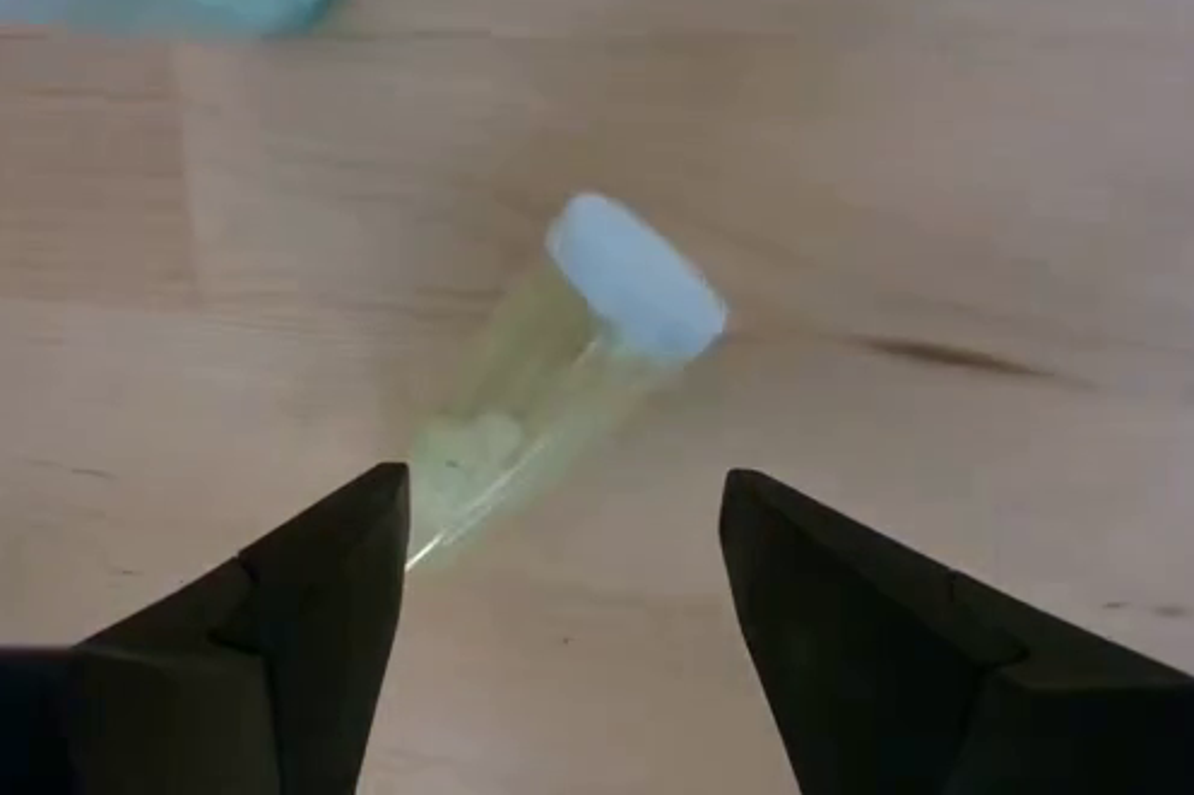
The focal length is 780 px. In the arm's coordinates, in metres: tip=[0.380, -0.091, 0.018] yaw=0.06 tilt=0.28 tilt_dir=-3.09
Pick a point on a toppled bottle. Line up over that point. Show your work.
Toppled bottle: at (550, 374)
Going straight down, the gripper lands at: (595, 444)
Offset right in the picture ≈ -0.007 m
Offset up in the picture ≈ 0.011 m
Picture right, in the arm's axes = (cos(yaw), sin(yaw)) = (cos(0.06), sin(0.06)) = (0.998, 0.060)
Picture up, in the arm's axes = (-sin(yaw), cos(yaw)) = (-0.060, 0.998)
Move = offset right * picture right + offset up * picture up = -0.007 * (0.998, 0.060) + 0.011 * (-0.060, 0.998) = (-0.008, 0.011) m
Target = tip + move = (0.380, -0.091) + (-0.008, 0.011) = (0.372, -0.080) m
Distance to move = sqrt((-0.008)^2 + 0.011^2) = 0.014 m
Lined up to begin with (within 0.02 m)? 0.014 < 0.02, so yes
